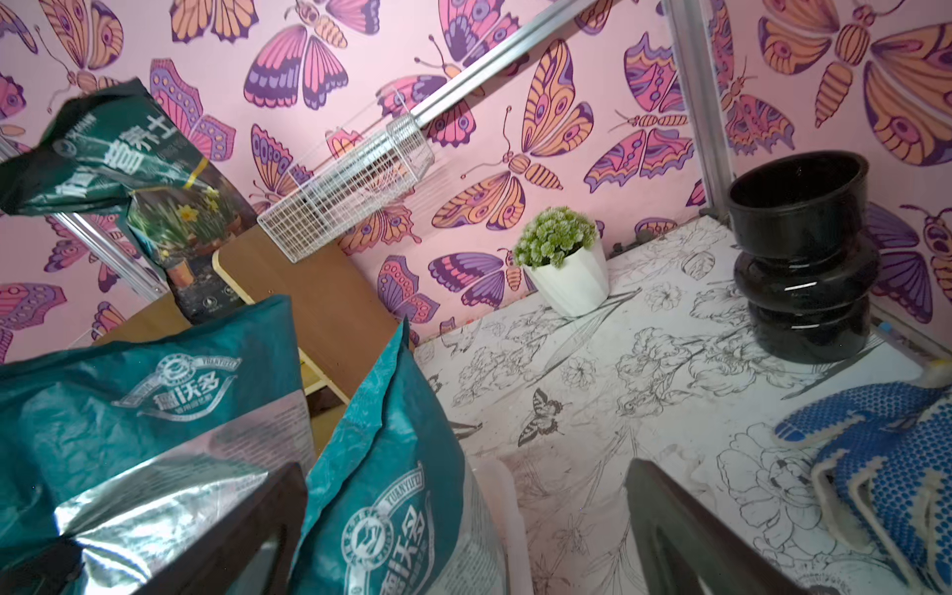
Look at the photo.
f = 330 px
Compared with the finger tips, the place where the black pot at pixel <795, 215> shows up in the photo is higher.
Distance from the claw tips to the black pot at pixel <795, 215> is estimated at 34 cm.
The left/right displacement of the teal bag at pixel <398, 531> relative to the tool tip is 3 cm to the left.
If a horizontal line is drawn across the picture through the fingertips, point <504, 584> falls below it.
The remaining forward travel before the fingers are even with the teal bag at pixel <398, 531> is 3 cm.
